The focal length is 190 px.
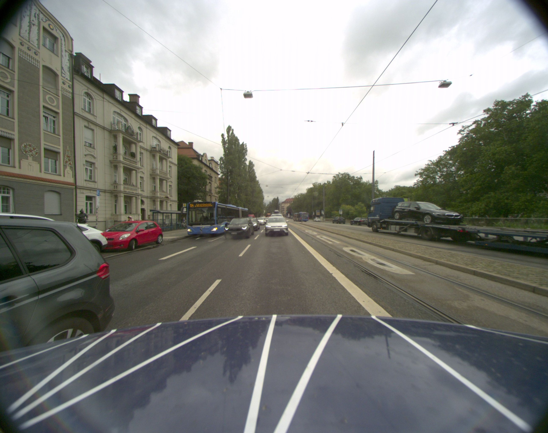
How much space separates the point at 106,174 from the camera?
2321cm

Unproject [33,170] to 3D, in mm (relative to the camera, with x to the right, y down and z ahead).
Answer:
(-20353, -4039, 16221)

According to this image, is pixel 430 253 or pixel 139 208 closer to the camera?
pixel 430 253

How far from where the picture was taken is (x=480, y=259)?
701cm

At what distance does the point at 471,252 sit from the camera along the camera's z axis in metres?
8.39

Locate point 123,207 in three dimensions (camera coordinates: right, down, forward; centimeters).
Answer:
(-1910, -140, 2424)

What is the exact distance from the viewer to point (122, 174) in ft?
79.1

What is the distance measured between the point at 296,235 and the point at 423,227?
324 inches

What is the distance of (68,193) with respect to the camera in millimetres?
19025

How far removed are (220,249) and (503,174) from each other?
159ft

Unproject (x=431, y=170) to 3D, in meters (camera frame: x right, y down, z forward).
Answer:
(38.97, -11.83, 47.86)

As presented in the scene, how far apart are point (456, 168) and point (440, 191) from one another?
25.5ft

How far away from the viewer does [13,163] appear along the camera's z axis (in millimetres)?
15125

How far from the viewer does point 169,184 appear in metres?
34.8

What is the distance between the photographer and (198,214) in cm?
1554

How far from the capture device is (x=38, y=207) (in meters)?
16.6

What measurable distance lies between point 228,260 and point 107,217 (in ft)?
80.2

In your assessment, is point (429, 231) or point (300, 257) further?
point (429, 231)

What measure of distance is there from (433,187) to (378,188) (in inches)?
1019

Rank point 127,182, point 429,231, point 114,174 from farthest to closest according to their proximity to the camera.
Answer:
point 127,182
point 114,174
point 429,231

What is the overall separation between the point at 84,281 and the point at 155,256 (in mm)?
7651

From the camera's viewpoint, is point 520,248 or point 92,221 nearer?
point 520,248

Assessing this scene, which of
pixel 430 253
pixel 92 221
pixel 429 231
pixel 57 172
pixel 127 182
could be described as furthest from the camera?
pixel 127 182
